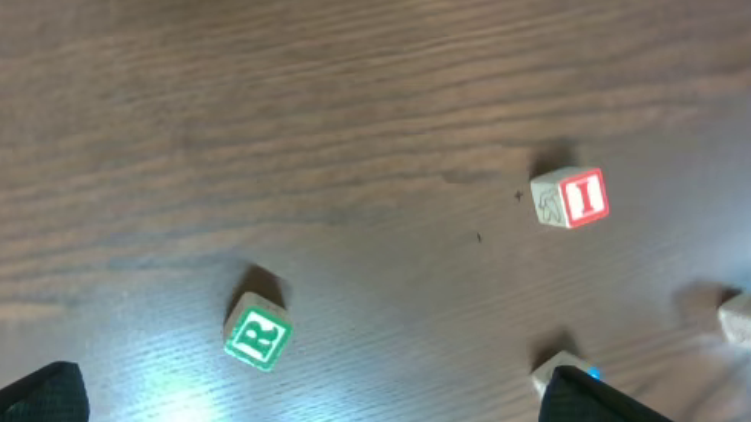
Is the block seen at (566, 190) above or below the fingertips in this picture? The block seen at (566, 190) appears above the fingertips in the picture.
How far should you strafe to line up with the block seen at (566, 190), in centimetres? 15.5 centimetres right.
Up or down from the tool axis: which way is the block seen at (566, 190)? Move the gripper down.
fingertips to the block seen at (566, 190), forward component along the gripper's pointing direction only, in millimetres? Close to 204 millimetres.
